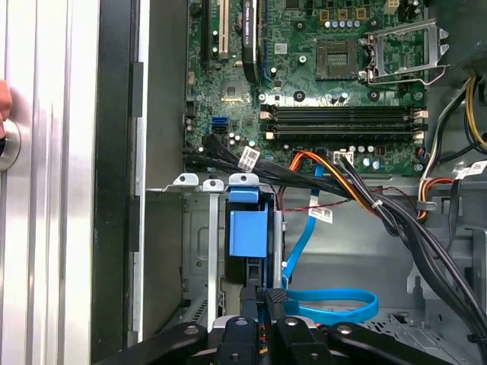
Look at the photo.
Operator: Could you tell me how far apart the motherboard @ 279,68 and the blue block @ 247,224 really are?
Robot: I'd say 0.206m.
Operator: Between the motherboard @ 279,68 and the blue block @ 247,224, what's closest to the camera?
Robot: the blue block
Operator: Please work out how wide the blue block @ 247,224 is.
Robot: It's about 0.021m across.
